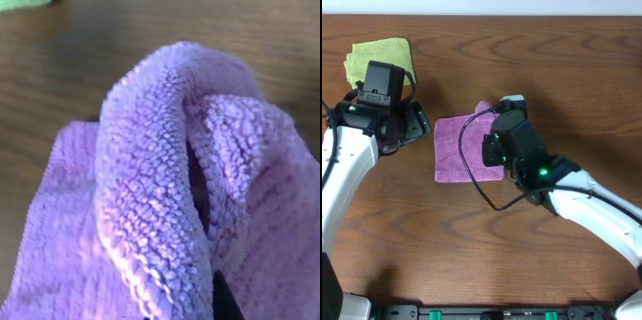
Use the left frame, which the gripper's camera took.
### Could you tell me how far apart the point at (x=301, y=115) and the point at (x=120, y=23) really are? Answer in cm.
15.0 centimetres

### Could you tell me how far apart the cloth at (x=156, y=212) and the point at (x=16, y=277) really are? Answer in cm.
16.7 centimetres

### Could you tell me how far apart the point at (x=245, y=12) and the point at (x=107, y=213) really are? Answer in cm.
21.2 centimetres

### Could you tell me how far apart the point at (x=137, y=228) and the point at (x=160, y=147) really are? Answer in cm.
2.2 centimetres

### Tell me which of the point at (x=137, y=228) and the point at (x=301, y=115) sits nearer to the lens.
the point at (x=137, y=228)

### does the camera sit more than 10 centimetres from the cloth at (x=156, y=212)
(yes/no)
no

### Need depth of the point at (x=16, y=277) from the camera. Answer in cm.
22.0 centimetres

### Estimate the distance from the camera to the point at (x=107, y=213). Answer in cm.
8.8 centimetres

